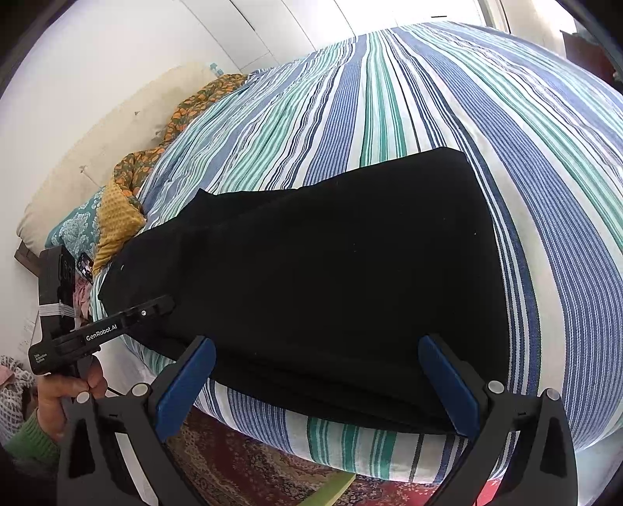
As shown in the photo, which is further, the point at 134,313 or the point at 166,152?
the point at 166,152

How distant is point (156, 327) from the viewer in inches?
8.12

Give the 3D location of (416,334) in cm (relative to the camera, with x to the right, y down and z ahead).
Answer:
(5.3, 4.0, 10.7)

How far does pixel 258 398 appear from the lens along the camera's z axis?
12.8cm

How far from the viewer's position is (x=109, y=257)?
550 mm

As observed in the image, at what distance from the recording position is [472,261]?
0.361 ft

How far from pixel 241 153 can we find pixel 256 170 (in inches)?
4.85

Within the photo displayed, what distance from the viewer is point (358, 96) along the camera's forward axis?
342mm

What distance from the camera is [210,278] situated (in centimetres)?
20.7

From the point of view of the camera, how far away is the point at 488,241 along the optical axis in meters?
0.11

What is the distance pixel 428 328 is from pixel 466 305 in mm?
24

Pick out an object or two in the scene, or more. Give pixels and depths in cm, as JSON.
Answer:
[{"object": "rug", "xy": [241, 467], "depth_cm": 46.9}]

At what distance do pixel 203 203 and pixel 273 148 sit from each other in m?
0.15

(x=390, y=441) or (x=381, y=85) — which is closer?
(x=390, y=441)

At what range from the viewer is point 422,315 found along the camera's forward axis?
110 millimetres

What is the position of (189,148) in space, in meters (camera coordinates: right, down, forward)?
(-0.434, -0.381, 0.720)

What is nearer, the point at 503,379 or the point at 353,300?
the point at 503,379

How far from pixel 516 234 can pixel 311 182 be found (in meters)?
0.20
